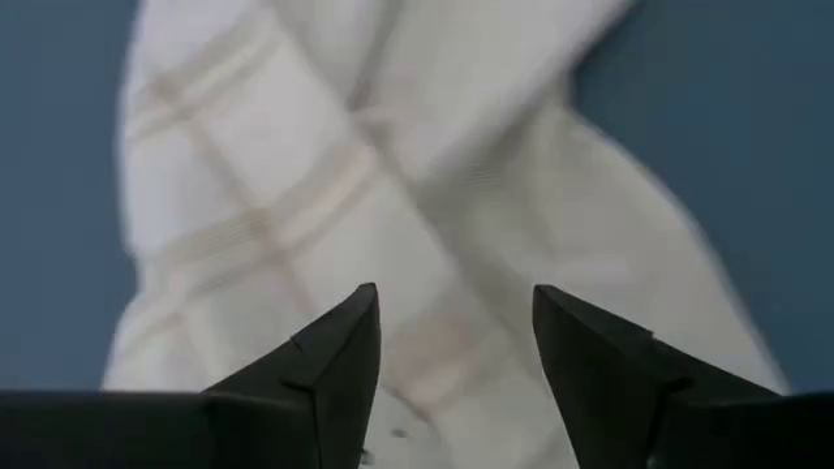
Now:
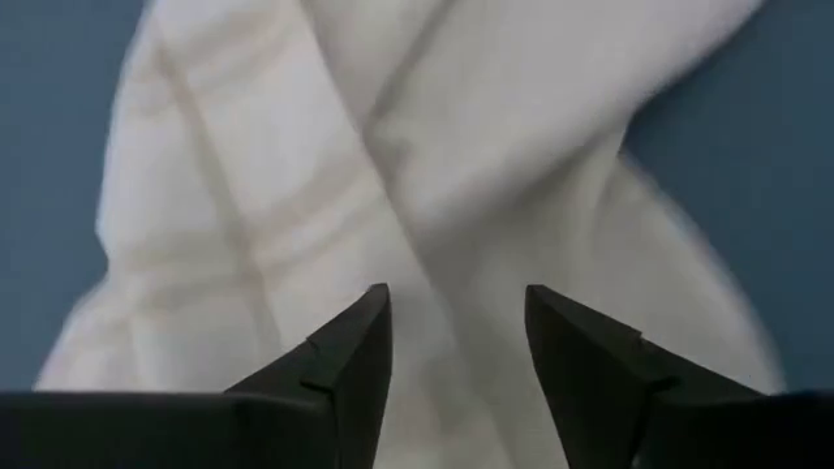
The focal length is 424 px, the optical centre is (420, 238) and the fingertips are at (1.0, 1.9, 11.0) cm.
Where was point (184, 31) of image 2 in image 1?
[176, 55]
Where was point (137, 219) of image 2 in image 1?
[164, 224]
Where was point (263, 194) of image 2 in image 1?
[275, 186]
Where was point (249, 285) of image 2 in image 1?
[277, 263]
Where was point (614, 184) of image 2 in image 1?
[568, 131]
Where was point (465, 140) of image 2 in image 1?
[434, 112]
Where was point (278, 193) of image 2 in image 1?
[287, 182]
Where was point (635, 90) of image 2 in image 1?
[568, 51]
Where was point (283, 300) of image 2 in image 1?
[310, 270]
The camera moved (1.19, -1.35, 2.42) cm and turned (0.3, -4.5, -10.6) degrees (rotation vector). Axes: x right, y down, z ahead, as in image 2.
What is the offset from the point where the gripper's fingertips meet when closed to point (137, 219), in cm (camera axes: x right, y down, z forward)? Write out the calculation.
In image 1: (164, 224)
Lens distortion: small
Corrected for the turn = (164, 224) rotated by (-0.3, 4.5, 10.6) degrees = (214, 185)
Disparity in x = 214 − 137 = 77 px
Pixels from centre = 214 − 420 = -206 px
Depth = (focal length × move right − pixels from centre × move ahead) ÷ disparity = (424 × 1.19 − (-206) × 2.42) ÷ 77 = (504.56 − (-498.52)) ÷ 77 = 1003.08 ÷ 77 = 13.0 cm
Right of the camera = (x − centre x) × depth ÷ focal length = (137 − 420) × 13.0 ÷ 424 = -8.7 cm
Down from the camera = (y − centre y) × depth ÷ focal length = (219 − 238) × 13.0 ÷ 424 = -0.6 cm
Offset = (right, down, depth) − fingertips = (-8.7, -0.6, 13.0) − (1.0, 1.9, 11.0) = (-9.7, -2.5, 2.0) cm
If I closed now, would that point be between the fingertips? no
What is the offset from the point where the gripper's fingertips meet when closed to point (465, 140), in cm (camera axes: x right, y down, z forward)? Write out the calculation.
In image 1: (434, 112)
Lens distortion: small
Corrected for the turn = (434, 112) rotated by (-0.3, 4.5, 10.6) degrees = (490, 121)
Disparity in x = 490 − 465 = 25 px
Pixels from centre = 490 − 420 = 70 px
Depth = (focal length × move right − pixels from centre × move ahead) ÷ disparity = (424 × 1.19 − 70 × 2.42) ÷ 25 = (504.56 − 169.4) ÷ 25 = 335.16 ÷ 25 = 13.4 cm
Right of the camera = (x − centre x) × depth ÷ focal length = (465 − 420) × 13.4 ÷ 424 = 1.4 cm
Down from the camera = (y − centre y) × depth ÷ focal length = (140 − 238) × 13.4 ÷ 424 = -3.1 cm
Offset = (right, down, depth) − fingertips = (1.4, -3.1, 13.4) − (1.0, 1.9, 11.0) = (0.4, -5.0, 2.4) cm
If I closed now, would that point be between the fingertips? no
